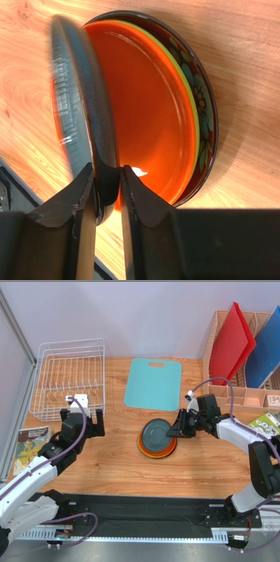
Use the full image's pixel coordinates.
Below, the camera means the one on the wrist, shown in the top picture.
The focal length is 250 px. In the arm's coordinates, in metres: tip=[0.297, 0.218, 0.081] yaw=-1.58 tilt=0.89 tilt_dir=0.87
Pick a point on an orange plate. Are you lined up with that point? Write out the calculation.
Orange plate: at (144, 105)
Going straight down, the gripper lands at: (146, 148)
Gap right in the image ≈ -0.003 m
Gap up in the image ≈ 0.030 m
Image right, in the arm's axes = (cos(yaw), sin(yaw)) = (cos(-1.58), sin(-1.58)) = (-0.009, -1.000)
Image up, in the arm's axes = (-sin(yaw), cos(yaw)) = (1.000, -0.009)
Move = gap right × image right + gap up × image up = -0.003 × (-0.009, -1.000) + 0.030 × (1.000, -0.009) = (0.030, 0.003) m
Target = tip + move = (0.297, 0.218) + (0.030, 0.003) = (0.327, 0.221) m
Distance to move = √(0.030² + 0.003²) = 0.030 m
Lined up (within 0.02 m)? 0.030 ≥ 0.02, so no
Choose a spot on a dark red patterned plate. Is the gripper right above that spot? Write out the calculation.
Dark red patterned plate: at (207, 105)
Going straight down, the gripper lands at: (146, 148)
Gap right in the image ≈ 0.037 m
Gap up in the image ≈ 0.035 m
Image right, in the arm's axes = (cos(yaw), sin(yaw)) = (cos(-1.58), sin(-1.58)) = (-0.009, -1.000)
Image up, in the arm's axes = (-sin(yaw), cos(yaw)) = (1.000, -0.009)
Move = gap right × image right + gap up × image up = 0.037 × (-0.009, -1.000) + 0.035 × (1.000, -0.009) = (0.035, -0.037) m
Target = tip + move = (0.297, 0.218) + (0.035, -0.037) = (0.332, 0.181) m
Distance to move = √(0.035² + (-0.037)²) = 0.051 m
Lined up (within 0.02 m)? 0.051 ≥ 0.02, so no
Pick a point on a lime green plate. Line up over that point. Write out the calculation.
Lime green plate: at (196, 121)
Going straight down, the gripper lands at: (146, 148)
Gap right in the image ≈ 0.034 m
Gap up in the image ≈ 0.026 m
Image right, in the arm's axes = (cos(yaw), sin(yaw)) = (cos(-1.58), sin(-1.58)) = (-0.009, -1.000)
Image up, in the arm's axes = (-sin(yaw), cos(yaw)) = (1.000, -0.009)
Move = gap right × image right + gap up × image up = 0.034 × (-0.009, -1.000) + 0.026 × (1.000, -0.009) = (0.026, -0.034) m
Target = tip + move = (0.297, 0.218) + (0.026, -0.034) = (0.323, 0.184) m
Distance to move = √(0.026² + (-0.034)²) = 0.043 m
Lined up to begin with (within 0.02 m)? 0.043 ≥ 0.02, so no
